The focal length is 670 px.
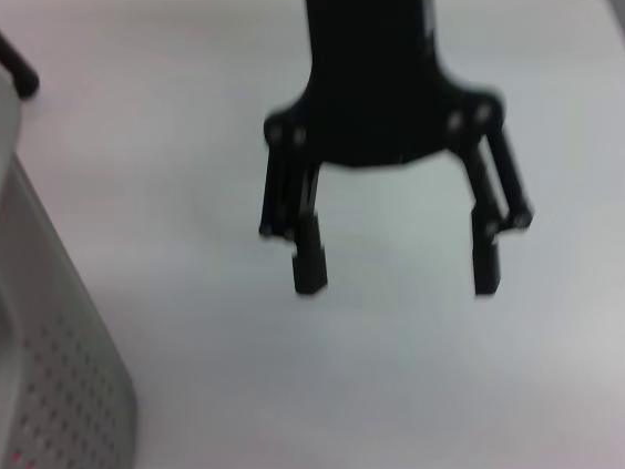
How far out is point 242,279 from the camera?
38.0cm

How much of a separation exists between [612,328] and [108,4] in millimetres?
440

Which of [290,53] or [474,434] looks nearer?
[474,434]

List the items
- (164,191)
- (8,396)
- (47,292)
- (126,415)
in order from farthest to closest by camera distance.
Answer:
1. (164,191)
2. (126,415)
3. (47,292)
4. (8,396)

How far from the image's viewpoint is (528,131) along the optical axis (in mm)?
438

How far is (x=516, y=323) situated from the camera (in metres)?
0.356

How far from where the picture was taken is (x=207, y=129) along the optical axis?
454mm

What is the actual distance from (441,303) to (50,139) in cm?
27.9

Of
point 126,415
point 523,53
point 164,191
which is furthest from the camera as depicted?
point 523,53

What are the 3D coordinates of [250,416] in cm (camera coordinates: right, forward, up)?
(-3.0, 33.3, -8.9)

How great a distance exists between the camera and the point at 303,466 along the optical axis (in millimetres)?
317

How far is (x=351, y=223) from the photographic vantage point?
400mm

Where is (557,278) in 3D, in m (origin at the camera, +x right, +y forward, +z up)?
(0.134, 0.371, -0.024)

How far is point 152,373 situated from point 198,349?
26 mm

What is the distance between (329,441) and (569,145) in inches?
9.57

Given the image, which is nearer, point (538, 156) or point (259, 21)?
point (538, 156)

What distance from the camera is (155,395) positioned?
0.341m

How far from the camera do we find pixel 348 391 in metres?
0.338

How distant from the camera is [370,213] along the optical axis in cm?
40.4

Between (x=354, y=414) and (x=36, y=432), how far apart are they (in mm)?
164

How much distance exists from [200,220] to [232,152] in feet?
0.189

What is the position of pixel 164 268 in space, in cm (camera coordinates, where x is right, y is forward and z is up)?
(-8.4, 38.7, -2.0)

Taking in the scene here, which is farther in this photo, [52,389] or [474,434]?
[474,434]
